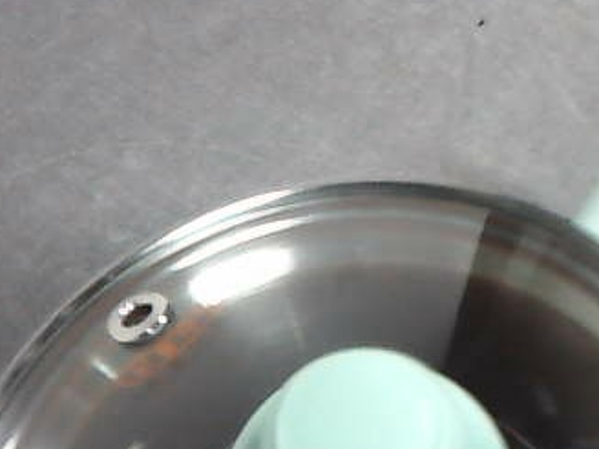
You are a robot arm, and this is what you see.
range offset the surface at (448, 161) behind the lid near (256, 322): 19.7 centimeters
range to the surface at (532, 320): 18.4 centimeters
distance from the surface at (262, 19) to the lid near (256, 322): 29.4 centimeters
depth reading for the surface at (90, 159): 40.3 centimeters
